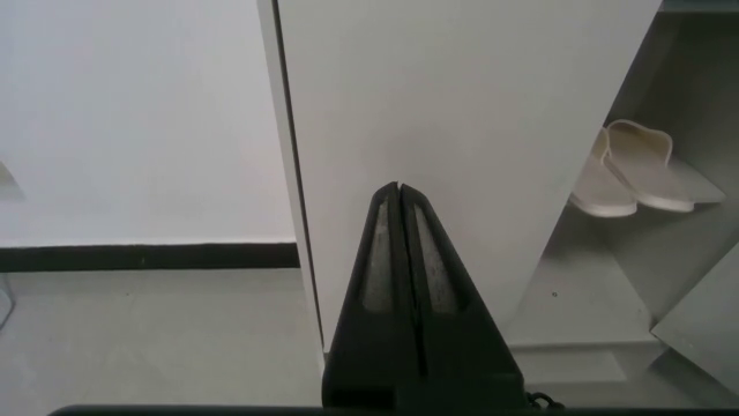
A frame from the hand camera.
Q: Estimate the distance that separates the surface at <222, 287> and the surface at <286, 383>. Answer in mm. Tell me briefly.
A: Close to 225 mm.
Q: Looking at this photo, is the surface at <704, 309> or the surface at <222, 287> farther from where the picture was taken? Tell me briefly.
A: Probably the surface at <222, 287>.
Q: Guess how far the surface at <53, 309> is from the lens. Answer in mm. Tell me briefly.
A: Approximately 661 mm.
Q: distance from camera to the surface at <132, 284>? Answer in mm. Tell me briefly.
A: Its depth is about 695 mm.
